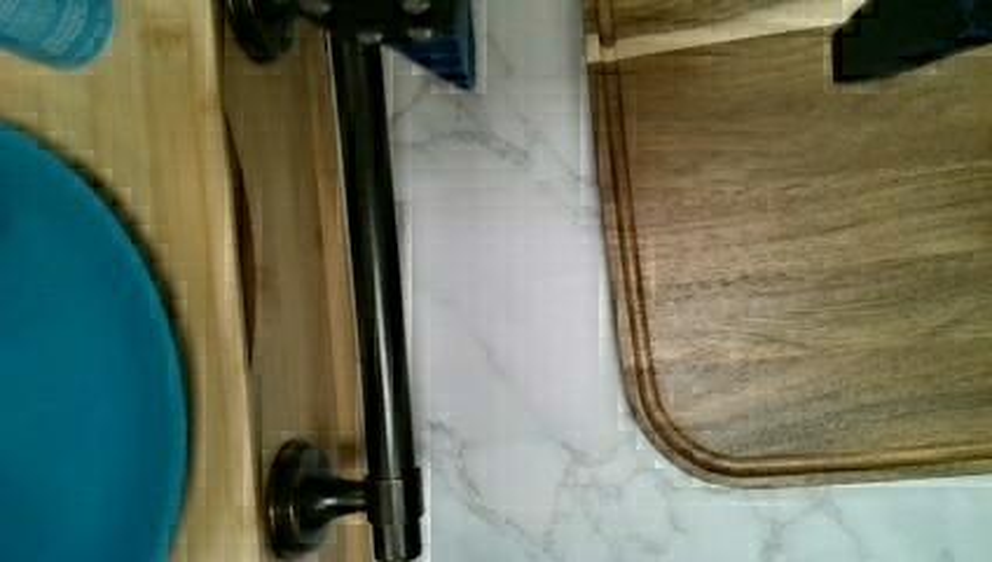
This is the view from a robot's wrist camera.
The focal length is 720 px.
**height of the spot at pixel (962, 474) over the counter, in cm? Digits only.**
1.6

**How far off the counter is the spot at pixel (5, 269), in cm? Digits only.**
13.8

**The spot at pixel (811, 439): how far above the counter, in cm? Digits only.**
1.7

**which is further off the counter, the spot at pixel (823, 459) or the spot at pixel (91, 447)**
spot at pixel (91, 447)

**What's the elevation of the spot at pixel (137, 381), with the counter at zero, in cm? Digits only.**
14.1

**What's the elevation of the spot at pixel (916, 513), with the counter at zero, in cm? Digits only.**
0.0

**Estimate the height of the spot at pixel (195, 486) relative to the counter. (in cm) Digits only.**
13.2

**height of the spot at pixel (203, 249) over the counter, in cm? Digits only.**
13.2

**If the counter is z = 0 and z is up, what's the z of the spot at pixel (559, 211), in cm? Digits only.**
0.0

